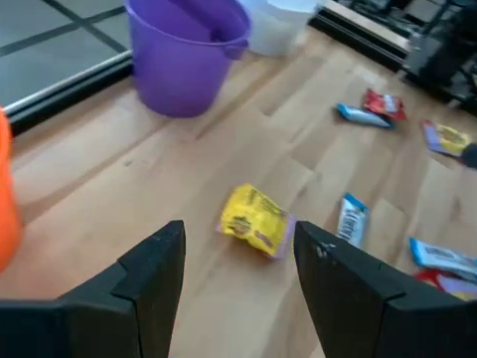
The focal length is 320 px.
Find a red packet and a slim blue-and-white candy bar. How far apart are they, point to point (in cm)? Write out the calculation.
Red packet: at (385, 104), depth ≈ 51.2 cm
Slim blue-and-white candy bar: at (354, 210), depth ≈ 36.8 cm
Offset in the image plane ≈ 19.2 cm
Depth offset = 51.2 − 36.8 = 14.4 cm
Distance = √(offset in the image plane² + depth offset²) = √(19.2² + 14.4²) = 24.0 cm
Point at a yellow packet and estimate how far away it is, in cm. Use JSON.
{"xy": [254, 220], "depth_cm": 32.0}
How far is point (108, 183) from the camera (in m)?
0.333
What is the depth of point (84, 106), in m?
0.390
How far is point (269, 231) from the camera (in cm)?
32.1
